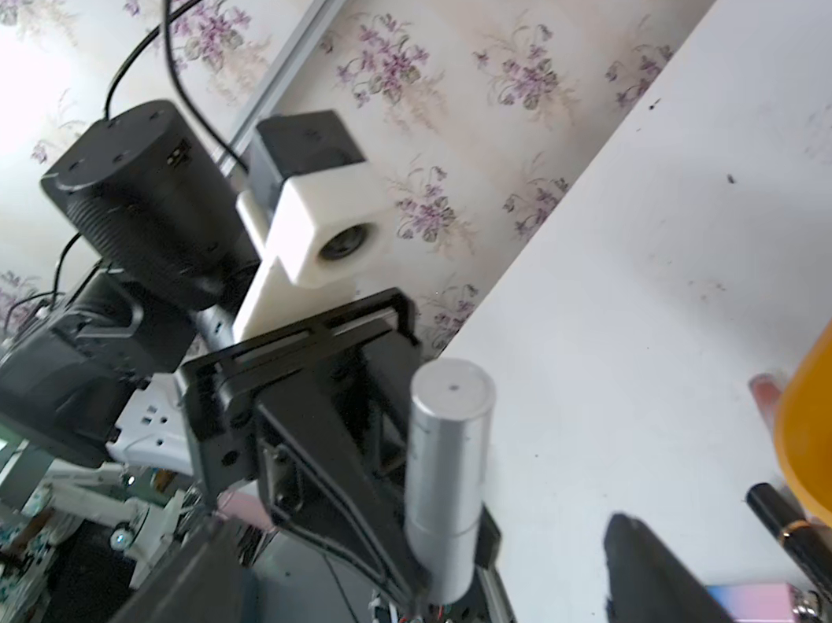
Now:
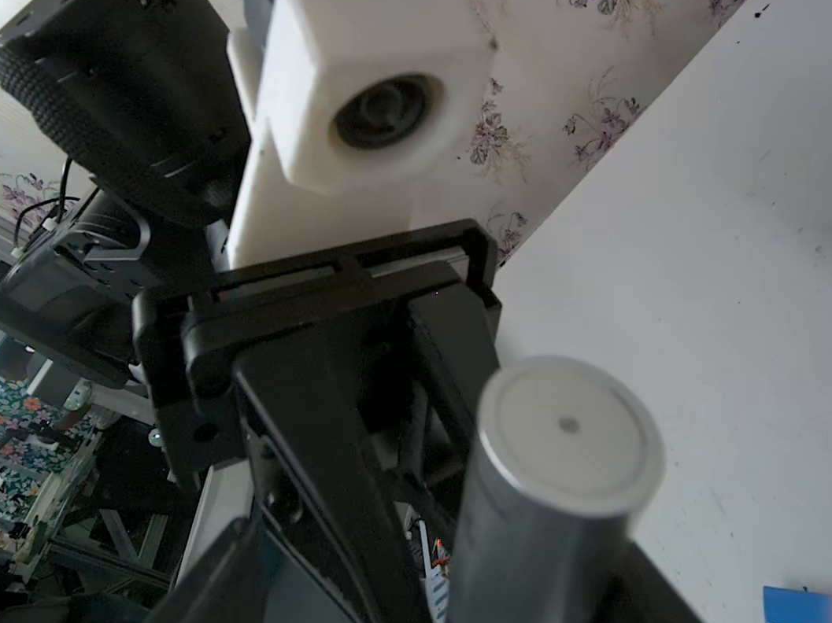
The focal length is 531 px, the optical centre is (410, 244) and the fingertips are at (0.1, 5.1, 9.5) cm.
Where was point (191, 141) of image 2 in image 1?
[194, 251]
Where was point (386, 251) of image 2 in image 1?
[341, 316]
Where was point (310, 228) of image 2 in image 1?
[295, 309]
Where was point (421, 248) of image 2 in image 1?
[364, 312]
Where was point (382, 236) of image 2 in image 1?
[337, 307]
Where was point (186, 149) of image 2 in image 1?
[190, 257]
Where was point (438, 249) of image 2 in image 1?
[375, 311]
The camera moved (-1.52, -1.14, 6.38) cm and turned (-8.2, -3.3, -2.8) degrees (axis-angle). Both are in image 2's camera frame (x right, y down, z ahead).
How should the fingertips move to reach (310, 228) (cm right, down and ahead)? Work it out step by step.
Same point in image 1: (295, 309)
Lens distortion: small, but non-square pixels can throw off triangulation
Depth ≈ 13.3 cm
Right of the camera = (x − centre x) × depth / focal length = (310 − 410) × 13.3 / 531 = -2.5 cm
Down from the camera = (y − centre y) × depth / focal length = (228 − 244) × 13.3 / 531 = -0.4 cm
From the fingertips = (right, down, depth) − fingertips = (-2.5, -0.4, 13.3) − (0.1, 5.1, 9.5) = (-2.6, -5.5, 3.8) cm
Would the fingertips close on that exact spot? no
